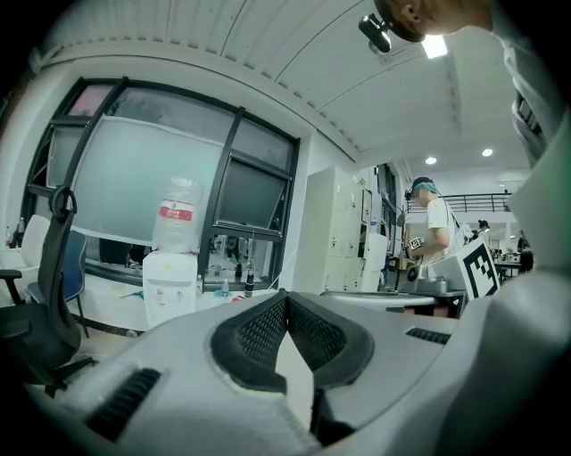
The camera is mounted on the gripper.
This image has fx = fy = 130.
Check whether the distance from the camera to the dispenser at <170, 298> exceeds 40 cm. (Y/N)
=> Y
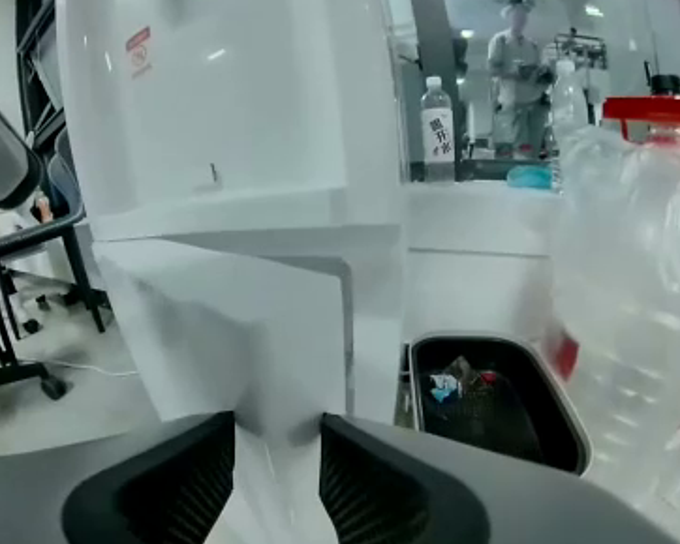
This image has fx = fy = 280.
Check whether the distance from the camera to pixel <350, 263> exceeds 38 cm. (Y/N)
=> N
